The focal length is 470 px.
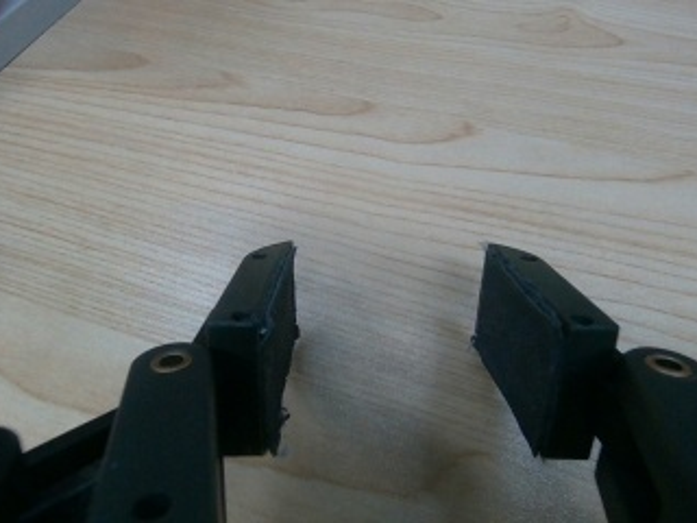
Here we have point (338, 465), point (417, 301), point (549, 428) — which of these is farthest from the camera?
point (417, 301)

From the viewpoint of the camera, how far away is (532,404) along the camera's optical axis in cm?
7.6

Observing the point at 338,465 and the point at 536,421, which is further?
the point at 338,465

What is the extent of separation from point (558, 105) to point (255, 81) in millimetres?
101

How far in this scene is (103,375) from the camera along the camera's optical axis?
0.349 feet

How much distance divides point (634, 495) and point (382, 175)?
0.100 metres

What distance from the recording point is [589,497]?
95 mm

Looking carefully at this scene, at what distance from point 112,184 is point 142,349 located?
5.5 centimetres

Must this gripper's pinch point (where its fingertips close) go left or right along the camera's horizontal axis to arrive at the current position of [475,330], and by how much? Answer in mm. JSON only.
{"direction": "right", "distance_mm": 23}

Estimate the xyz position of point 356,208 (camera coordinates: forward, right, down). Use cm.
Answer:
(13.3, 0.2, -1.5)

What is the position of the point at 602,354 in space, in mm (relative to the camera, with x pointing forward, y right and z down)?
(69, 37, 13)

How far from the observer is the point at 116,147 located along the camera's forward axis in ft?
0.473

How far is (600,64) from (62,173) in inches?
7.15

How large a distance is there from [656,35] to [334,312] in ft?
0.535

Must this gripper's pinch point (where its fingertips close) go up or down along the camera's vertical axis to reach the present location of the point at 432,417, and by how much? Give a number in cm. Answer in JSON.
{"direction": "down", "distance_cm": 2.5}

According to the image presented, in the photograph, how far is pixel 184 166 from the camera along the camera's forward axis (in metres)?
0.140

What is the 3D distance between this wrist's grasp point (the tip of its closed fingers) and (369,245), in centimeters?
1.9

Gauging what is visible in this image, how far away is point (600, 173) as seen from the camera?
140 mm

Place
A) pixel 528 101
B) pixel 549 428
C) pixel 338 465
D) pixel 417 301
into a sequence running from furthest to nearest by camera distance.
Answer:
1. pixel 528 101
2. pixel 417 301
3. pixel 338 465
4. pixel 549 428

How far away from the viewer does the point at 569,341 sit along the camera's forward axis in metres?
0.068

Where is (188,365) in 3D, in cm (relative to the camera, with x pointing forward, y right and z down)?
(6.7, -2.3, 1.5)

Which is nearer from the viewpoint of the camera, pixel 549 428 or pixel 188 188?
pixel 549 428

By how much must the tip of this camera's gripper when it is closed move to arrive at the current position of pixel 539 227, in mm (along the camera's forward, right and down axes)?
(17, 45, -18)

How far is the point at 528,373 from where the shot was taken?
7.8cm

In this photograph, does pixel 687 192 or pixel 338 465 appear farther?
pixel 687 192

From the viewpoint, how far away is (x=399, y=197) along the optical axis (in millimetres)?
135
